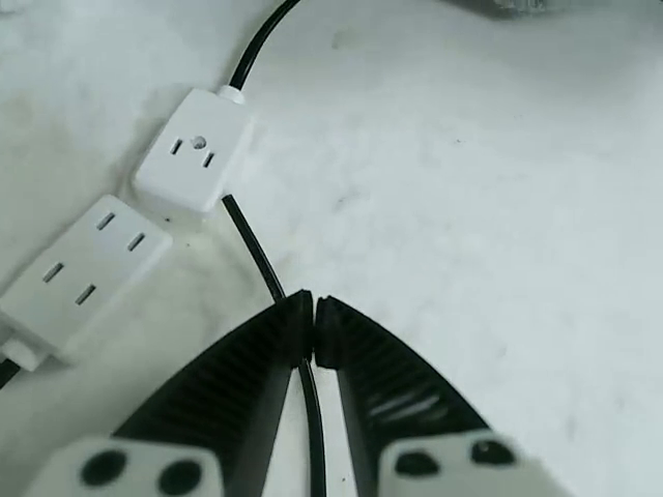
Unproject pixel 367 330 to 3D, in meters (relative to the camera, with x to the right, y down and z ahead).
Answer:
(0.010, 0.022, 0.117)

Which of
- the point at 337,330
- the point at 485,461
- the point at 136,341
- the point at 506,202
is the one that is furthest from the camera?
the point at 506,202

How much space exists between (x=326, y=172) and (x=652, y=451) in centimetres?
18.1

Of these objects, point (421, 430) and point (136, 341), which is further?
point (136, 341)

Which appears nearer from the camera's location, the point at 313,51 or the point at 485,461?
the point at 485,461

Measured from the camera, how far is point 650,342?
8.45 inches

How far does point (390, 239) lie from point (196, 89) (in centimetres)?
10.2

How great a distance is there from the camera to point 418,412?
90 millimetres

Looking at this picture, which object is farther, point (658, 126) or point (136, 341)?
point (658, 126)

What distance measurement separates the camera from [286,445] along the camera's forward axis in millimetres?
164

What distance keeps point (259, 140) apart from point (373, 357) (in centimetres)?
12.9

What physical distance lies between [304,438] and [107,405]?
6.7 centimetres

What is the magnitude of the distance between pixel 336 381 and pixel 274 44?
0.526ft

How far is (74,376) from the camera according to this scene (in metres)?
0.158

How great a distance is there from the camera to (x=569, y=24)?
11.22 inches

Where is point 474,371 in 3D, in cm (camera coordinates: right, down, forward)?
(6.0, 5.1, 19.0)

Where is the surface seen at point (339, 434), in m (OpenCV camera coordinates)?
(0.005, 0.068, 0.169)

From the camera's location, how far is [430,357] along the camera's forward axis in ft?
0.615

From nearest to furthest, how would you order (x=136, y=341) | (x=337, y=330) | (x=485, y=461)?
(x=485, y=461) < (x=337, y=330) < (x=136, y=341)

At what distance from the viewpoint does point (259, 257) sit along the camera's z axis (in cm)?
18.0

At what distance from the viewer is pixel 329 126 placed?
218mm

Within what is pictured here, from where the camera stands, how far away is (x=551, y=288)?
213 mm
